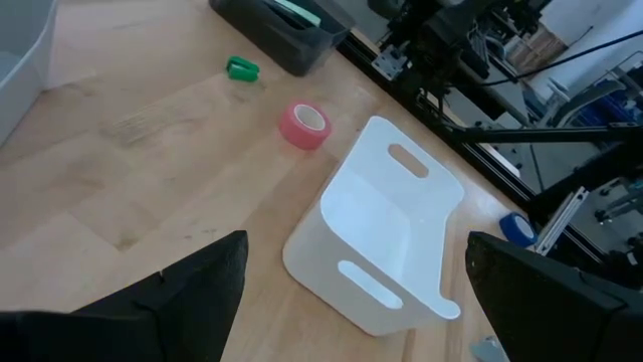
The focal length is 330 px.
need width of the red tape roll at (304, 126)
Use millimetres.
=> ~57 mm
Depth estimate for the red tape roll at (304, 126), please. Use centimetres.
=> ~38 cm
